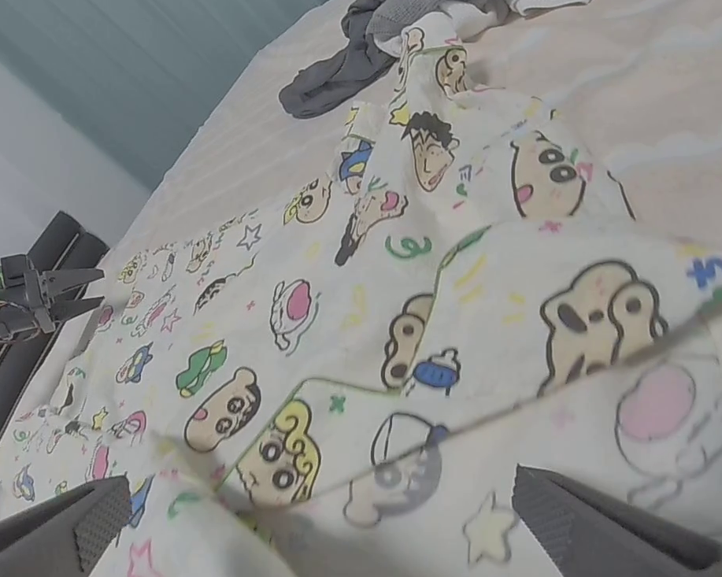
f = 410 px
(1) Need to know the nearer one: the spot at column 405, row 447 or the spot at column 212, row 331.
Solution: spot at column 405, row 447
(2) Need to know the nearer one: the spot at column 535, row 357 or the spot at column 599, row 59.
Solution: spot at column 535, row 357
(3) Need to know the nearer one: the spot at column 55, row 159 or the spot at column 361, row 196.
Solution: spot at column 361, row 196
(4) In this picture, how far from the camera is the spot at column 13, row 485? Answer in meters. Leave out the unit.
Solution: 0.32
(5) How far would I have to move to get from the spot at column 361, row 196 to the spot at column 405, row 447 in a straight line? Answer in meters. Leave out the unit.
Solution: 0.15
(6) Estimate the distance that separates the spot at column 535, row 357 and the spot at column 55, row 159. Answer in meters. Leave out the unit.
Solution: 2.46
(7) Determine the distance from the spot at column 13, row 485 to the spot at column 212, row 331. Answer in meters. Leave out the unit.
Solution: 0.33
